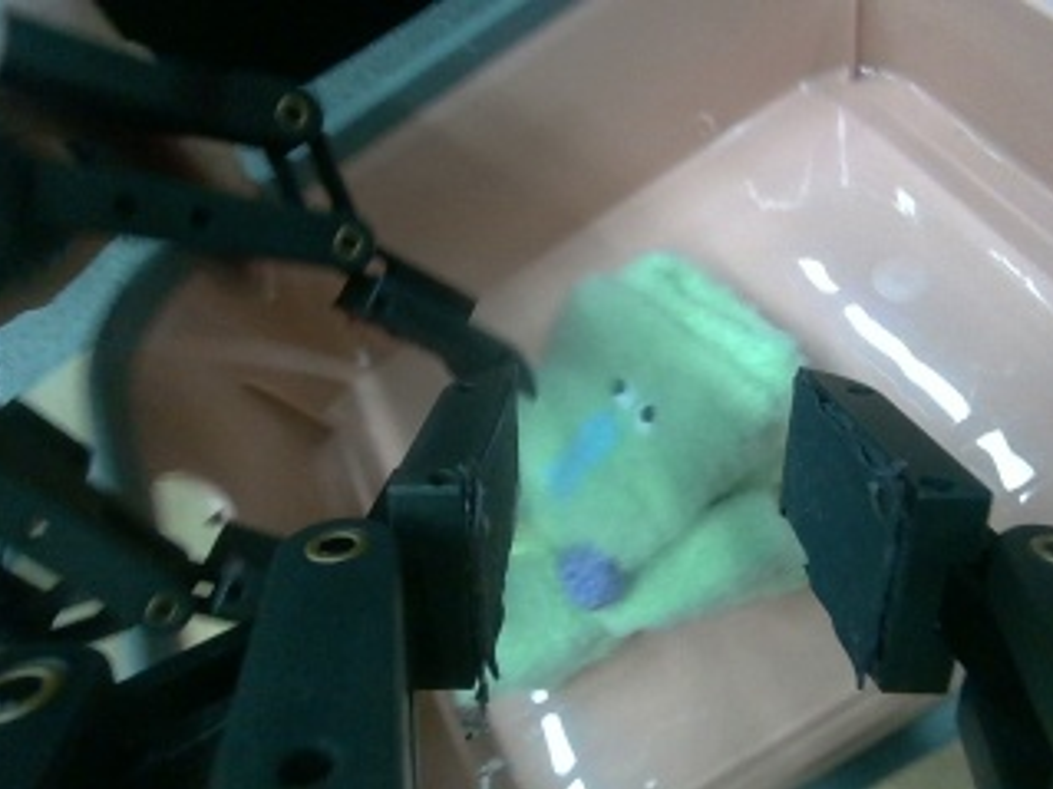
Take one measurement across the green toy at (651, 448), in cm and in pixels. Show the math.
Actual span: about 9.4 cm
Edge pixels: (651, 255), (651, 628)
Span in the image = 628 - 255 = 373 px
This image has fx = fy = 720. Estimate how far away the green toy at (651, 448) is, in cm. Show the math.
Distance from the camera = focal length * actual span / span in the image = 720 * 9.4 / 373 = 18.1 cm
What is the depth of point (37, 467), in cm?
11.6
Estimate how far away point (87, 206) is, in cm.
9.9
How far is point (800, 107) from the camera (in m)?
0.251
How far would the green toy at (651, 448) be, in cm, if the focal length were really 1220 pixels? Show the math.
Distance from the camera = focal length * actual span / span in the image = 1220 * 9.4 / 373 = 30.7 cm
